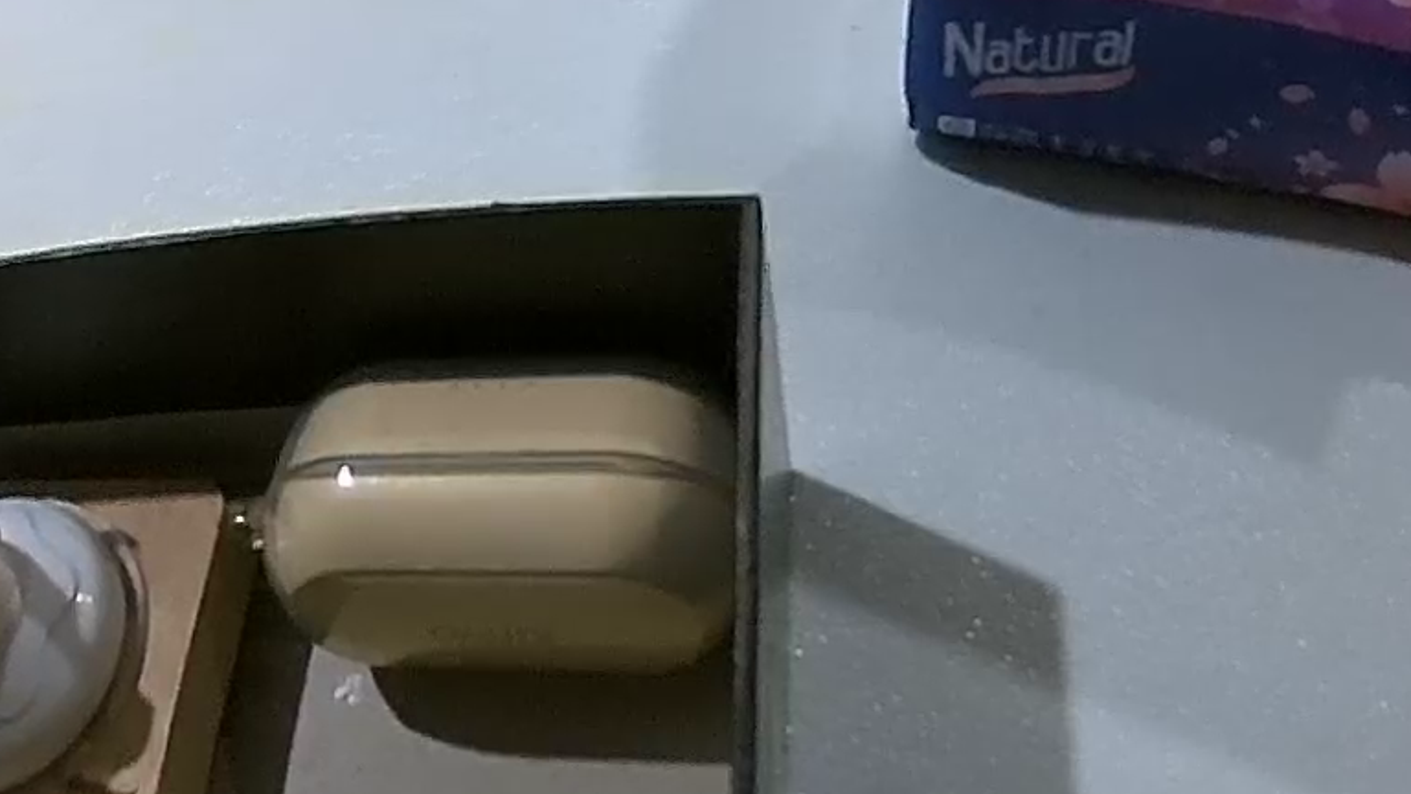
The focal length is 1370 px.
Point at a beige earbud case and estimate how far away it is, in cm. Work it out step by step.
Pixel: (506, 533)
Edges: (497, 375), (497, 671)
Size in pixels = 671 - 375 = 296 px
True size ≈ 4.1 cm
Depth = focal length × true size / size in pixels = 1370 × 4.1 / 296 = 19.0 cm
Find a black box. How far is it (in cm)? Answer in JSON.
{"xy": [179, 261], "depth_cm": 16.9}
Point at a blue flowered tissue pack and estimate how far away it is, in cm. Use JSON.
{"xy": [1222, 41], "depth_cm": 20.5}
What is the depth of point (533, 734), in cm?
20.5
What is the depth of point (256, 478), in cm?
21.0
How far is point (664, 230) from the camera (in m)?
0.171
